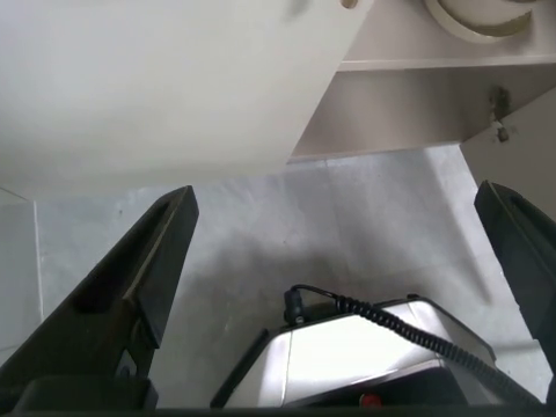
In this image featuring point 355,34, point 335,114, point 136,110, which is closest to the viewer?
point 355,34

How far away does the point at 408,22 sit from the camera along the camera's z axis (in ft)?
1.285

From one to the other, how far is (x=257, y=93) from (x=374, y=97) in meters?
0.390

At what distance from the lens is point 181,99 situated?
0.331 m

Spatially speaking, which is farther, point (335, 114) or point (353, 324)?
point (335, 114)

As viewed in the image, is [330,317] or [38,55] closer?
[38,55]

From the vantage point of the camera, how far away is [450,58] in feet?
1.275

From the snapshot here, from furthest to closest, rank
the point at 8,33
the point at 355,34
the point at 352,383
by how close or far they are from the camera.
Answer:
the point at 352,383 → the point at 355,34 → the point at 8,33

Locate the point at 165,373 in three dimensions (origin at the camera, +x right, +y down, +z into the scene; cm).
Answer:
(-18.8, 27.7, 65.3)

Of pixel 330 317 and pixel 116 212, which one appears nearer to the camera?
pixel 330 317

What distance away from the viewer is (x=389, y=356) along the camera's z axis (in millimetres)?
486

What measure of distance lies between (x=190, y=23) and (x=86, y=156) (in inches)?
9.58

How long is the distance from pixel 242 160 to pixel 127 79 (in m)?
0.255

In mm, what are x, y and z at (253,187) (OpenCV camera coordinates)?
(-45, -40, 734)

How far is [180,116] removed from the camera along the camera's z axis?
363mm

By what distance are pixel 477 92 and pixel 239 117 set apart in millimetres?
472

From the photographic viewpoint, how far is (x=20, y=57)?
0.807 ft

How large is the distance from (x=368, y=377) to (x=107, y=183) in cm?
42.6

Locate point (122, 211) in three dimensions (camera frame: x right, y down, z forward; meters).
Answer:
(-0.267, 0.005, 0.686)

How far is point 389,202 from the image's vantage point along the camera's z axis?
2.546ft

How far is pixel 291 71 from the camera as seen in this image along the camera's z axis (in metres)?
0.314

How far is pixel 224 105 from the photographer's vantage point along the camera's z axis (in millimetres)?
356

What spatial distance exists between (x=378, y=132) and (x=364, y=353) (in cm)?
37.0
